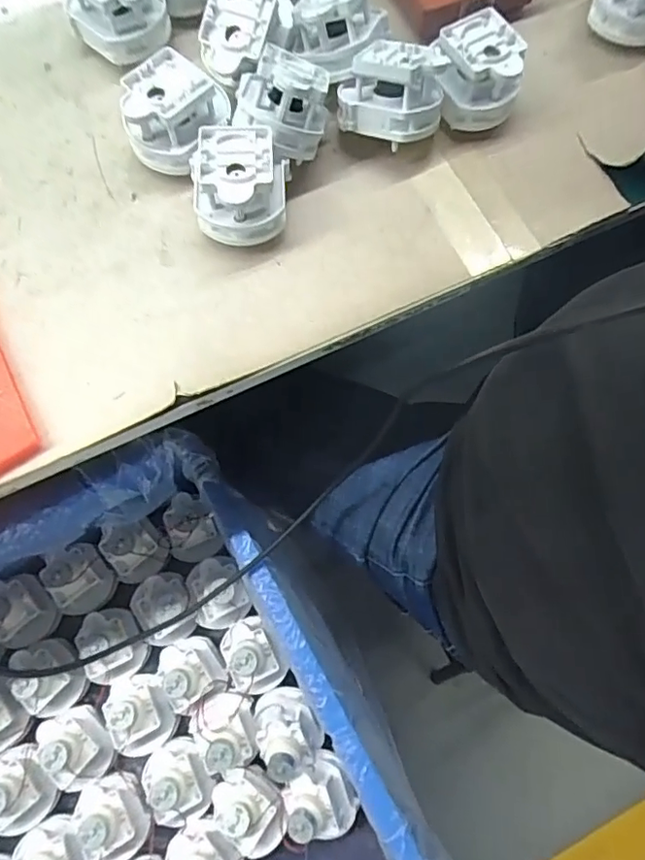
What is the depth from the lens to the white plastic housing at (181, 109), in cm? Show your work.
Edges: (120, 80), (197, 142)
Physical span parallel to the image plane ~ 6.4 cm
Span in pixels = sqrt((197 - 120)**2 + (142 - 80)**2) = 99 px
Focal length ~ 550 px
Depth = focal length * physical span / span in pixels = 550 * 6.4 / 99 = 35.6 cm
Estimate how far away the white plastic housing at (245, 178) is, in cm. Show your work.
Edges: (238, 126), (238, 247)
Physical span parallel to the image plane ~ 7.6 cm
Span in pixels = 247 - 126 = 121 px
Depth = focal length * physical span / span in pixels = 550 * 7.6 / 121 = 34.5 cm
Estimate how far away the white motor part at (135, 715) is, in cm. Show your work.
Edges: (122, 680), (153, 751)
Physical span parallel to the image plane ~ 7.3 cm
Span in pixels = sqrt((153 - 122)**2 + (751 - 680)**2) = 77 px
Depth = focal length * physical span / span in pixels = 550 * 7.3 / 77 = 52.1 cm
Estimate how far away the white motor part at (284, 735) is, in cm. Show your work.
Edges: (285, 686), (285, 783)
Physical span parallel to the image plane ~ 9.0 cm
Span in pixels = 783 - 686 = 97 px
Depth = focal length * physical span / span in pixels = 550 * 9.0 / 97 = 51.0 cm
